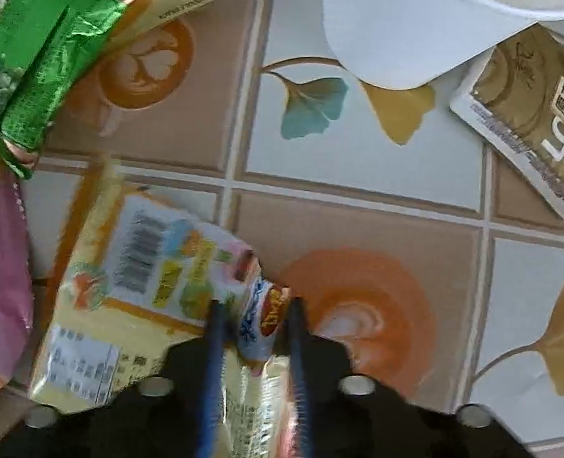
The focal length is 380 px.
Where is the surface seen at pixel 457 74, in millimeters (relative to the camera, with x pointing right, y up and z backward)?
(79, 68, -148)

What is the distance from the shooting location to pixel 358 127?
145 millimetres

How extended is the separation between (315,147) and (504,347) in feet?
0.387

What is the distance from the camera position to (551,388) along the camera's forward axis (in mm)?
140

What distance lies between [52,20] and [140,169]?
71 millimetres

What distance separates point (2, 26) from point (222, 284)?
5.51 inches

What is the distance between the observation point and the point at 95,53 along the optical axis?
0.122 metres

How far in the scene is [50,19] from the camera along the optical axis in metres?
0.111

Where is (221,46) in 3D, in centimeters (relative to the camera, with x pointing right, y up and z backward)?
(-2.5, 7.6, -14.6)

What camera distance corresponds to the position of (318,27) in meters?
0.147

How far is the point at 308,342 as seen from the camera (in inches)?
4.12

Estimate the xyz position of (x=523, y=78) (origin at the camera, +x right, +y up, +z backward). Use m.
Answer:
(0.098, 0.059, -0.123)

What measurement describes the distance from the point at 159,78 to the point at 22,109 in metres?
0.058

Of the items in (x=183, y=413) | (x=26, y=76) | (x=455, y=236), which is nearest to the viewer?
(x=183, y=413)

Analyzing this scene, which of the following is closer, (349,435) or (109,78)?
(349,435)

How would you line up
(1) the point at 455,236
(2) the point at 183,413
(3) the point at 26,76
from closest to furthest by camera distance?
(2) the point at 183,413, (3) the point at 26,76, (1) the point at 455,236

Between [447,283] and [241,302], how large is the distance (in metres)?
0.081

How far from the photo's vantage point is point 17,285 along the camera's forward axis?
0.411 feet

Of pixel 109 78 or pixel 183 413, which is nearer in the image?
pixel 183 413

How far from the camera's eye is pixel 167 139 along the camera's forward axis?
0.468ft

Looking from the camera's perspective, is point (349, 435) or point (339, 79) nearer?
point (349, 435)

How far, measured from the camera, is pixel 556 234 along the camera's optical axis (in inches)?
5.72
